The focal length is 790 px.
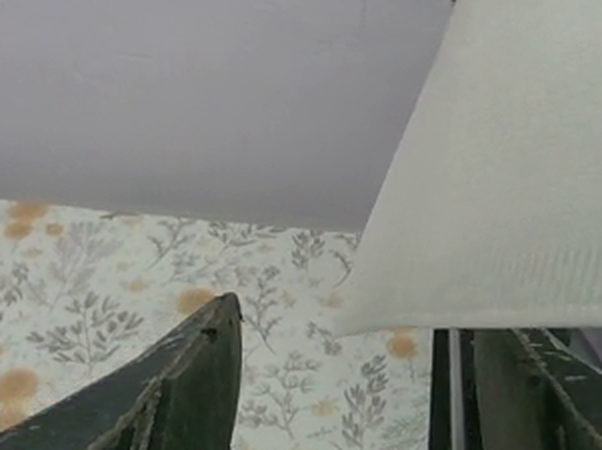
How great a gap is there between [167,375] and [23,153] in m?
0.93

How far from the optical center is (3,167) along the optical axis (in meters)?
0.98

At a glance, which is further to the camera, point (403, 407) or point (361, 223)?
point (361, 223)

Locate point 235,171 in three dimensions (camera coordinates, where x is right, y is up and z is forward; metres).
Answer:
(-0.077, 0.064, 0.941)

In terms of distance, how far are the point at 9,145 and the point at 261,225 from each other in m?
0.32

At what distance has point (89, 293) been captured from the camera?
808mm

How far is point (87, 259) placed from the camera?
0.85 meters

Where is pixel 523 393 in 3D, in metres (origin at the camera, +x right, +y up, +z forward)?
(0.028, -0.021, 0.099)

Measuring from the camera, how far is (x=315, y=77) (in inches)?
33.97

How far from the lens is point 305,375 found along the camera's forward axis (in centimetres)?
71.6

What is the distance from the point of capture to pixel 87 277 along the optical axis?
2.720 ft

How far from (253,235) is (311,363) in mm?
208

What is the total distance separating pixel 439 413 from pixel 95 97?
0.53 metres

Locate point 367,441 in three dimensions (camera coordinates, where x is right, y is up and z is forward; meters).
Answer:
(0.055, -0.179, 0.652)

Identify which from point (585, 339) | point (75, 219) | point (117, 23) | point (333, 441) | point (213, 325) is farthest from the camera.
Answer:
point (75, 219)

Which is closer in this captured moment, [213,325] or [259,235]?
[213,325]

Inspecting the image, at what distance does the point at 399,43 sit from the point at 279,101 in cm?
15.0

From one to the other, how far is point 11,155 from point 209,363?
92.6cm

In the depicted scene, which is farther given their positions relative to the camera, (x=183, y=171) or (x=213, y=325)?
(x=183, y=171)

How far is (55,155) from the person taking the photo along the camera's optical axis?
96.3cm

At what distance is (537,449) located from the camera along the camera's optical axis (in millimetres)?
90

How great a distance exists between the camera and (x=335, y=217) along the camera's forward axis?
958 mm

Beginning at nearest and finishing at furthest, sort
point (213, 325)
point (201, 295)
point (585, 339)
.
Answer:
point (213, 325) → point (585, 339) → point (201, 295)
